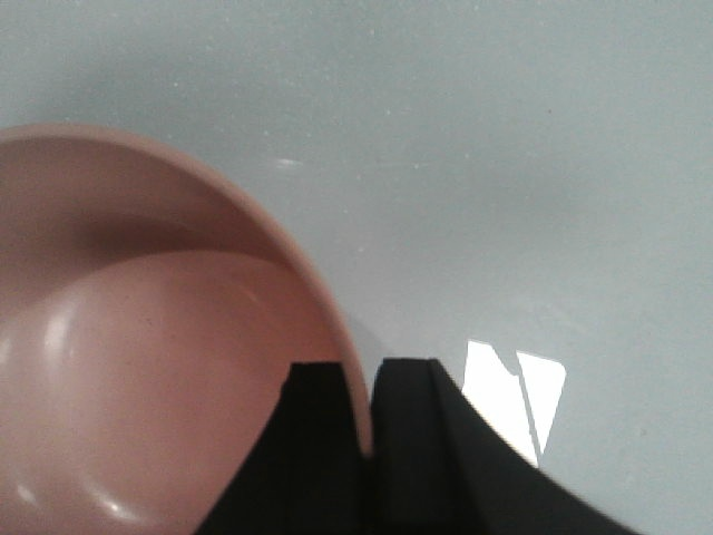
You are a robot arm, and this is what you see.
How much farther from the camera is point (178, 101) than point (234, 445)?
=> 2.6cm
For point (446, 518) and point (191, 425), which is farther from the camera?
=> point (191, 425)
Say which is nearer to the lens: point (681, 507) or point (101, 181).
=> point (101, 181)
